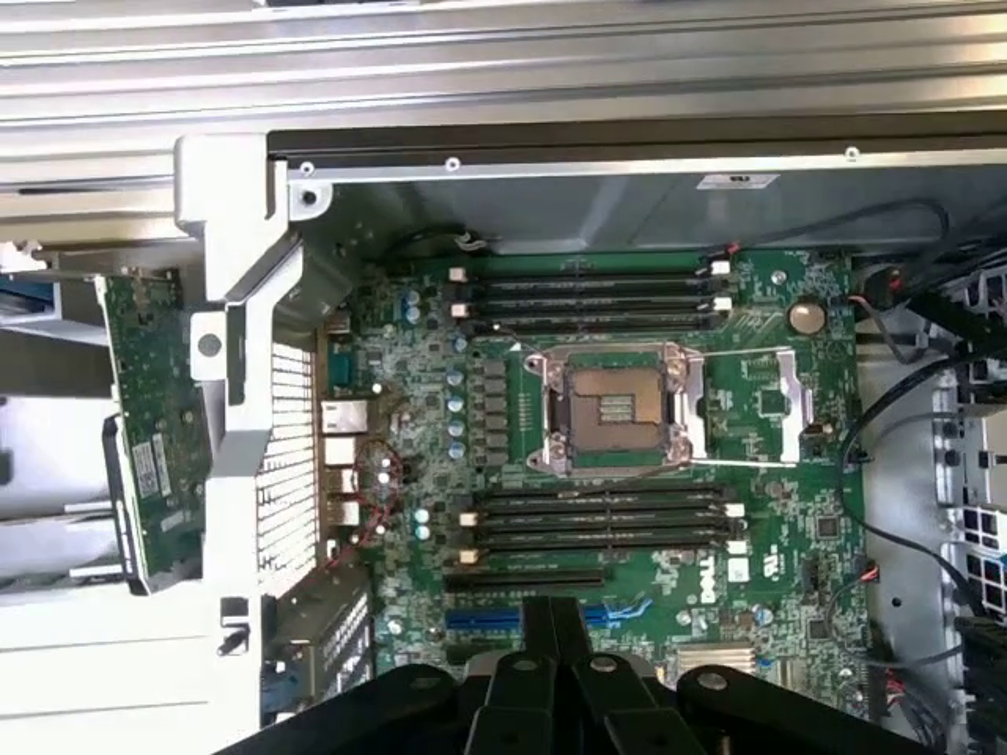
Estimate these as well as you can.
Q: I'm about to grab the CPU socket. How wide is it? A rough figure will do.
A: For the CPU socket, the width is 87 millimetres.
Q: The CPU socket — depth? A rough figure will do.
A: The CPU socket has a depth from the camera of 359 millimetres.
